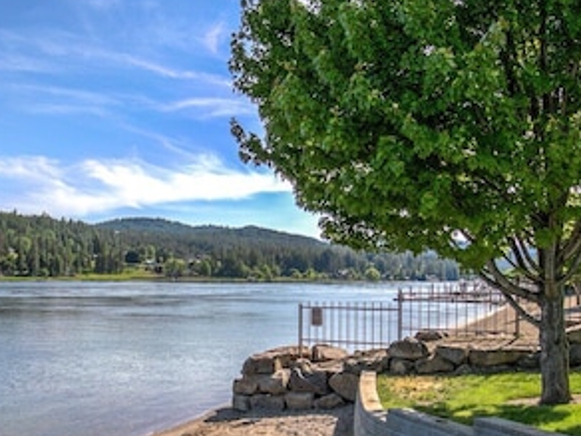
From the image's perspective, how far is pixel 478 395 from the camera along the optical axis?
1224cm

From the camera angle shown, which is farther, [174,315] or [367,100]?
[174,315]

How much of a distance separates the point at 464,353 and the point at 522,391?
326cm

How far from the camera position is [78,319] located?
53.8m

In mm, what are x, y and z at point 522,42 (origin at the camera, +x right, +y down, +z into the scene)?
(2858, -2195, 9730)

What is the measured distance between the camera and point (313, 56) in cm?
918

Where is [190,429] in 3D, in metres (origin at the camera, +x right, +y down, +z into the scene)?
(-2.27, 4.78, 15.21)

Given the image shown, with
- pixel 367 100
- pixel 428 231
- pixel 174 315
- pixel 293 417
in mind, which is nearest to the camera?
pixel 367 100

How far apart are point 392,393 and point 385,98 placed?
647 cm

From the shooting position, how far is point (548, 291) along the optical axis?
431 inches

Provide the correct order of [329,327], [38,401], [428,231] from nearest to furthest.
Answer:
1. [428,231]
2. [38,401]
3. [329,327]

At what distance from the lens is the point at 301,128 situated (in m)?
8.68

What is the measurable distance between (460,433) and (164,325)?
41.1 meters

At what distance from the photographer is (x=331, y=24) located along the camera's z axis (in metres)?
9.39

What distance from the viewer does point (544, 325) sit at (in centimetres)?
1090

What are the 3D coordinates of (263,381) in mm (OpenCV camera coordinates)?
(-703, 4109, 17291)

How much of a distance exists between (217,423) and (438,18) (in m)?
10.6

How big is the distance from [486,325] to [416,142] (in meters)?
22.6

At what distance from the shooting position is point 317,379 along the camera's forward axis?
55.0 feet

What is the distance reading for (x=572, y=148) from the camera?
8.61 m

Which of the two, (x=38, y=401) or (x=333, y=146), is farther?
(x=38, y=401)

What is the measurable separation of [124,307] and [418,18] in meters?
68.8

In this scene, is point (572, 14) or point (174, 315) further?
point (174, 315)
